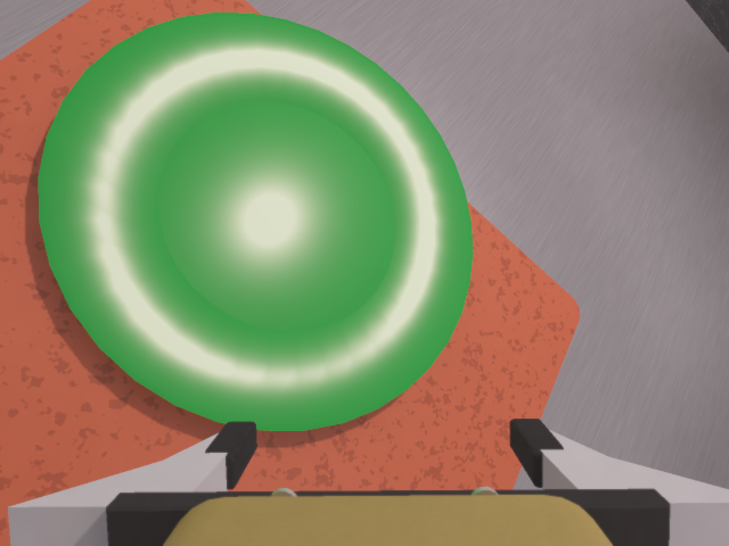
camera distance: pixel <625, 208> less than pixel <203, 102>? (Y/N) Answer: N
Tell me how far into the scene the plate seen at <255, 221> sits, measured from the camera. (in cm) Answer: about 30 centimetres
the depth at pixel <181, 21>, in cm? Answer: about 30 centimetres
